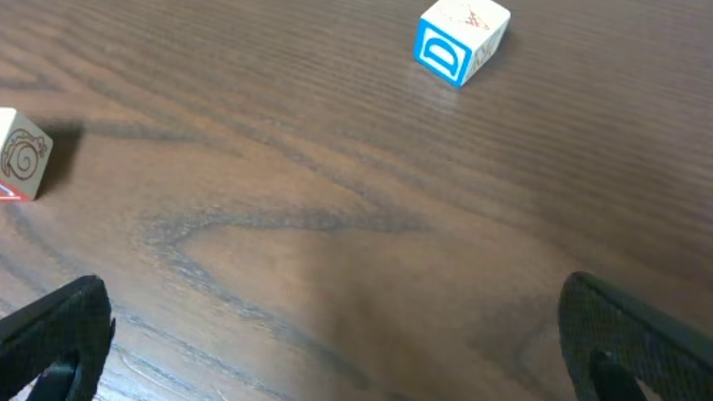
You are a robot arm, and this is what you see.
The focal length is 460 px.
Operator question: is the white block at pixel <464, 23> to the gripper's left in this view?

no

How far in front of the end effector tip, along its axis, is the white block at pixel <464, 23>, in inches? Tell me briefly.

6 inches forward.

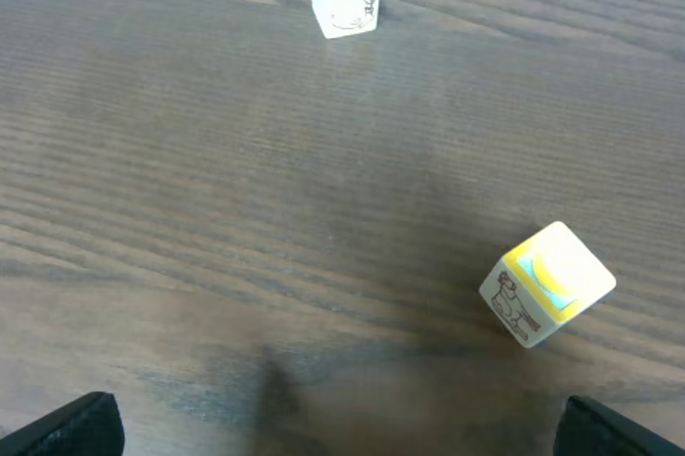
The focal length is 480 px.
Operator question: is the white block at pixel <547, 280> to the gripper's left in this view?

no

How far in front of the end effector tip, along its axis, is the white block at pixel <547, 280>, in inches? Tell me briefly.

3 inches forward.

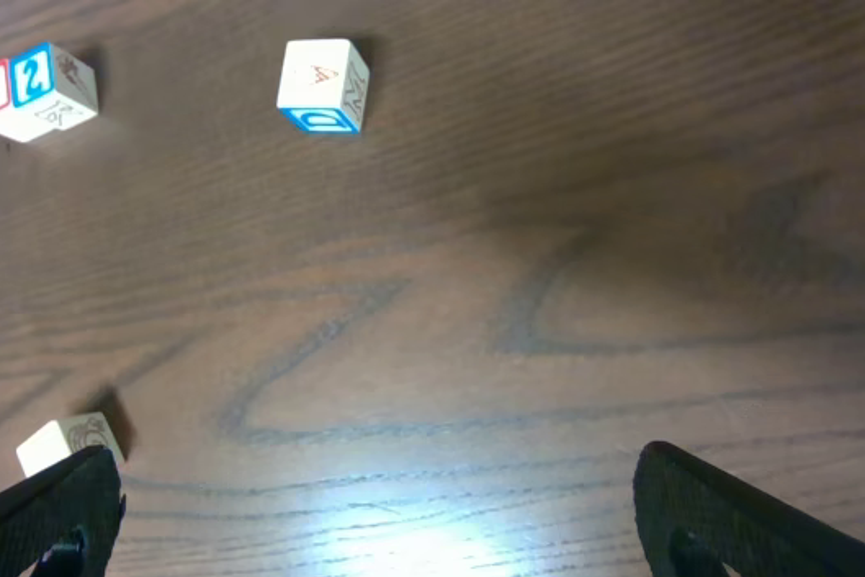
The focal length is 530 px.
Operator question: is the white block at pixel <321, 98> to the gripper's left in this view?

yes

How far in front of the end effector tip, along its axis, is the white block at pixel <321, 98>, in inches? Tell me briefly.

6 inches forward.

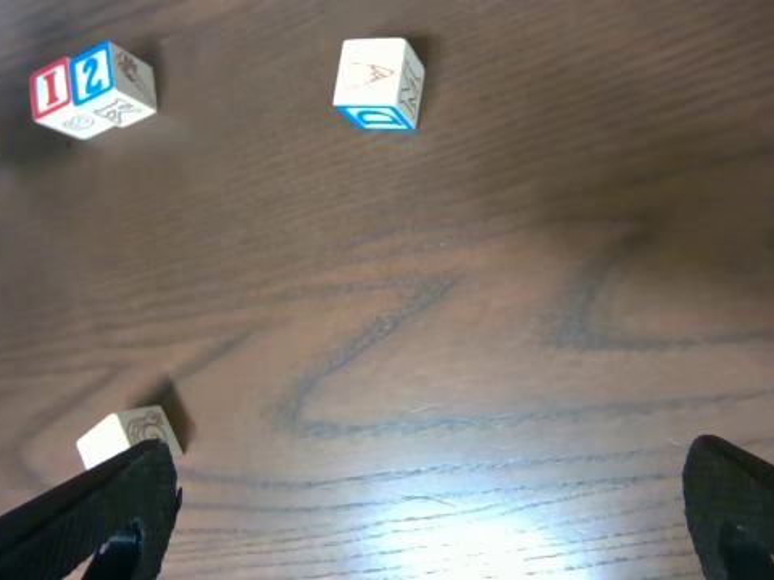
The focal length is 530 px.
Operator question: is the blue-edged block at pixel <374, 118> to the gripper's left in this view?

yes

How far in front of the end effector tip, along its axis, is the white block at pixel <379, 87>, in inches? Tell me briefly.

7 inches forward.

